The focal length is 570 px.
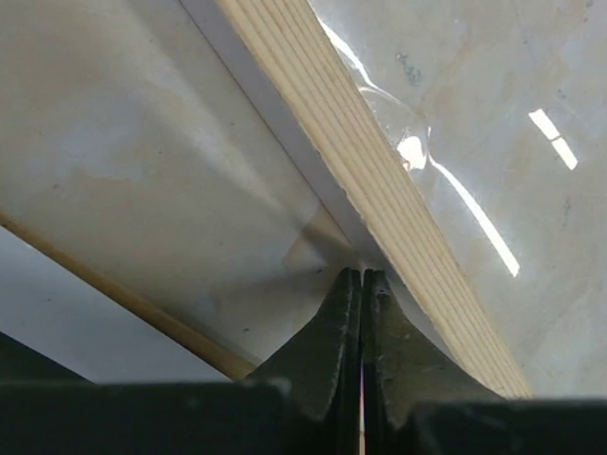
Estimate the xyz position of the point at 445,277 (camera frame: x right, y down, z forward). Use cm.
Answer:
(3.6, 1.3, 14.3)

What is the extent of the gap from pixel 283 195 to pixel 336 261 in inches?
0.96

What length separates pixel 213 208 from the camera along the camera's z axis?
130 millimetres

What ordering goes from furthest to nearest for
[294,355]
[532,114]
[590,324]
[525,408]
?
[590,324], [532,114], [294,355], [525,408]

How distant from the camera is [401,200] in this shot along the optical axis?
0.130 m

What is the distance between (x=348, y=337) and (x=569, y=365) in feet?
0.481

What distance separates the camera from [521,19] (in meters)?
0.152

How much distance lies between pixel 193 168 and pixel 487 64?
0.084 meters

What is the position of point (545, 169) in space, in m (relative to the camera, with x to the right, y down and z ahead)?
(0.076, -0.018, 0.172)

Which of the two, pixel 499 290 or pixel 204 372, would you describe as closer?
pixel 204 372

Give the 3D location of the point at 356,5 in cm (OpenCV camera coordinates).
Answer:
(1.2, -5.1, 13.0)

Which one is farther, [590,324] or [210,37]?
[590,324]

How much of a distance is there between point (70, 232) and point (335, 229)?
60mm

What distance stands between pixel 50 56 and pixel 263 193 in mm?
51

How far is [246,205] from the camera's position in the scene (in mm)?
133

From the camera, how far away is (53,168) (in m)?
0.114

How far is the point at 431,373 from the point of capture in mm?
82

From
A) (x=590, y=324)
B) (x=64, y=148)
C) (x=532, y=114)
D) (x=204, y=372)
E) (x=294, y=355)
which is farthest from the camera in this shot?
(x=590, y=324)

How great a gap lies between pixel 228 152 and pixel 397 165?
0.123 ft

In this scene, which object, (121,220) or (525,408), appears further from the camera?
(121,220)

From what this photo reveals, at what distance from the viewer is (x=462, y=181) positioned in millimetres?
159

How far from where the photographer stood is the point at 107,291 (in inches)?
4.93

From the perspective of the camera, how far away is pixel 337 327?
0.103 meters
